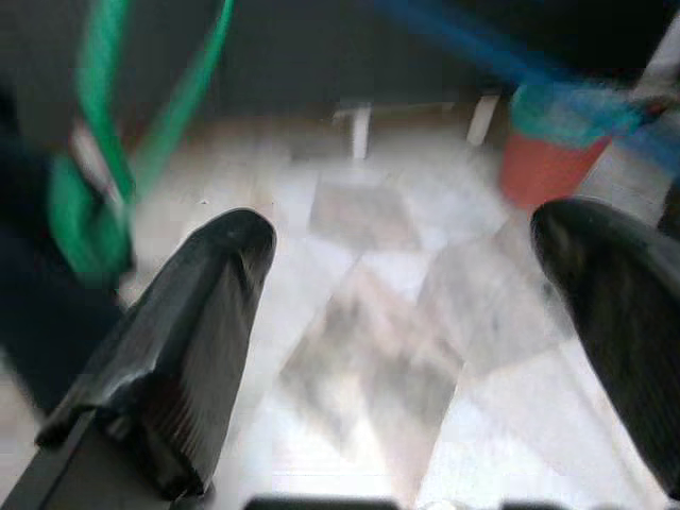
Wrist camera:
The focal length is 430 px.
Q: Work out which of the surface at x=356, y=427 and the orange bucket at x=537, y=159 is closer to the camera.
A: The nearer one is the surface at x=356, y=427.
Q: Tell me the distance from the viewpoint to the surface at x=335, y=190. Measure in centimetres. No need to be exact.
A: Estimated at 119 cm.
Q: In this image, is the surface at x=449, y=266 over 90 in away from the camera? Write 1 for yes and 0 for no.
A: 0
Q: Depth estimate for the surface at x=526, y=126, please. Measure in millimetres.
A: It's about 1001 mm away.
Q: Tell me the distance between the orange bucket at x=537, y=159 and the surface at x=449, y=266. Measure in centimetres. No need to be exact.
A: I'd say 33 cm.
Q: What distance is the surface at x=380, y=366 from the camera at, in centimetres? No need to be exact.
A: 83 cm, roughly.
